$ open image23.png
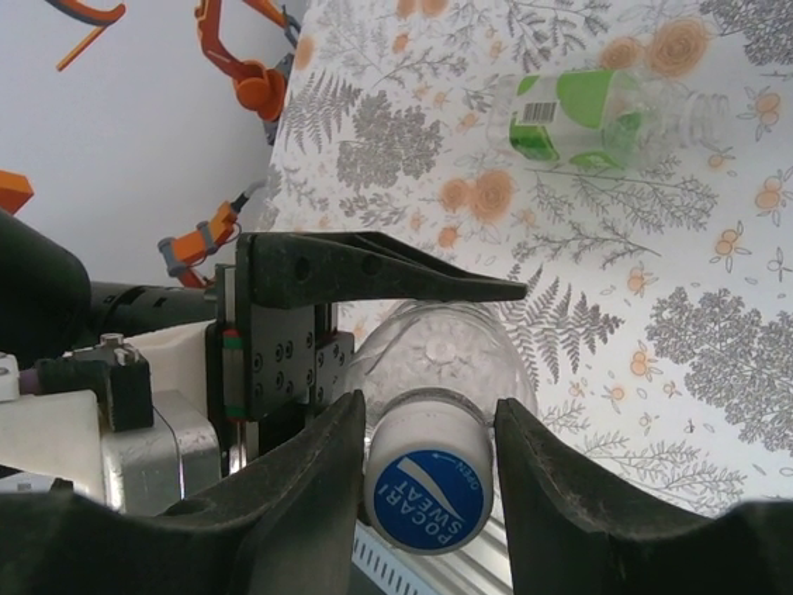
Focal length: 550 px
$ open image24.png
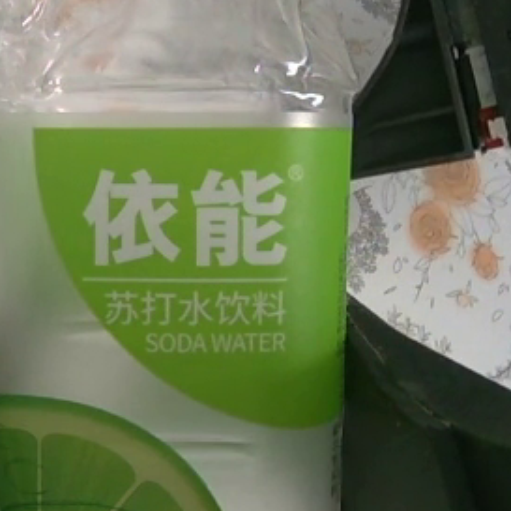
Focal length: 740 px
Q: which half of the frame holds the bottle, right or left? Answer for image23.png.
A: Right
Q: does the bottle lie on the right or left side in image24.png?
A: Left
